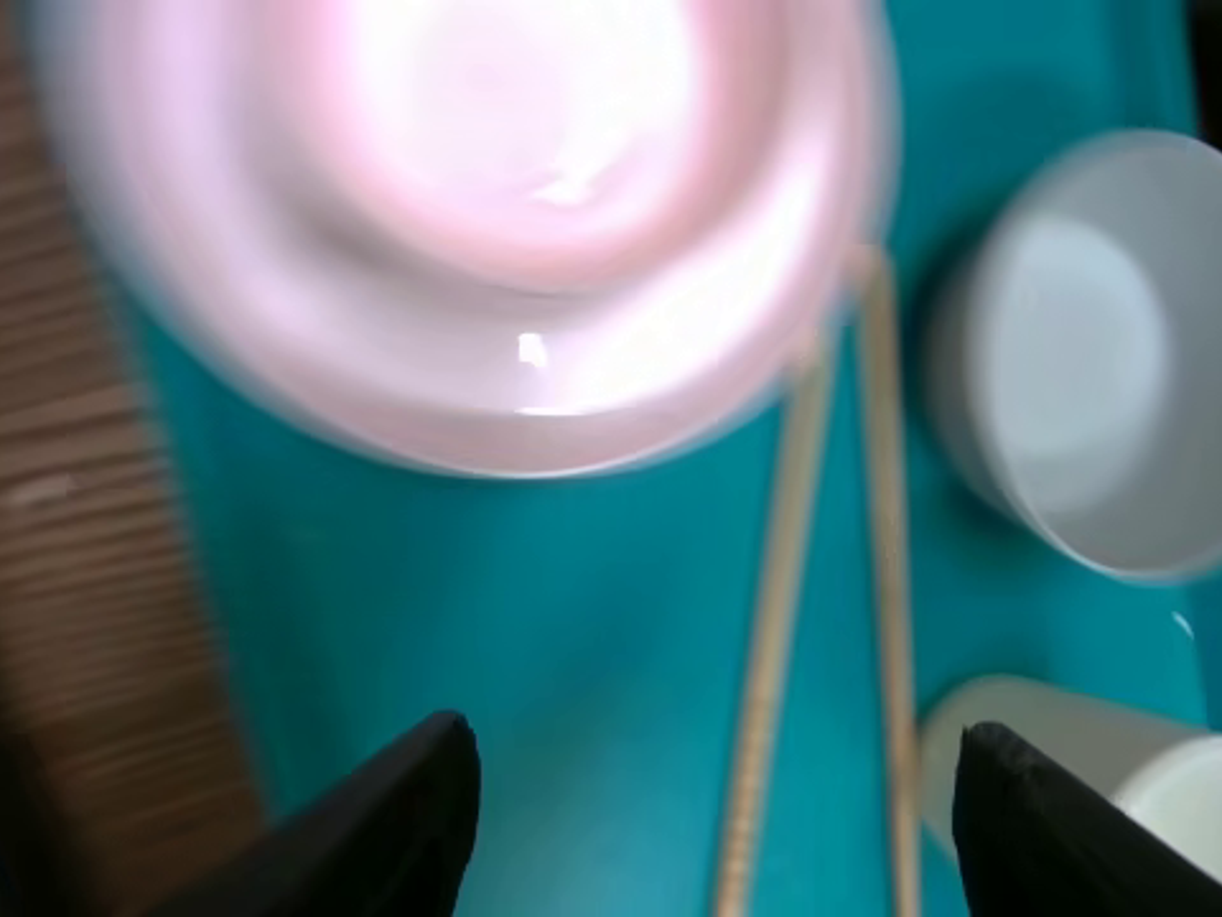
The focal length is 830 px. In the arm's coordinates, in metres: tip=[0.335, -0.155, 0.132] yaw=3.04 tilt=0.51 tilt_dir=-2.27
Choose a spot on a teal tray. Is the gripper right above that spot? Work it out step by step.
Teal tray: pixel (510, 602)
Where the gripper would land: (565, 562)
Gap right in the picture ≈ -0.014 m
Gap up in the picture ≈ -0.010 m
Picture right, in the arm's axes = (cos(yaw), sin(yaw)) = (cos(3.04), sin(3.04)) = (-0.995, 0.101)
Picture up, in the arm's axes = (-sin(yaw), cos(yaw)) = (-0.101, -0.995)
Move = gap right × picture right + gap up × picture up = -0.014 × (-0.995, 0.101) + (-0.010) × (-0.101, -0.995) = (0.015, 0.009) m
Goal = tip + move = (0.335, -0.155) + (0.015, 0.009) = (0.350, -0.146) m
Distance to move = √(0.015² + 0.009²) = 0.017 m
Lined up (within 0.02 m)? 0.017 < 0.02, so yes
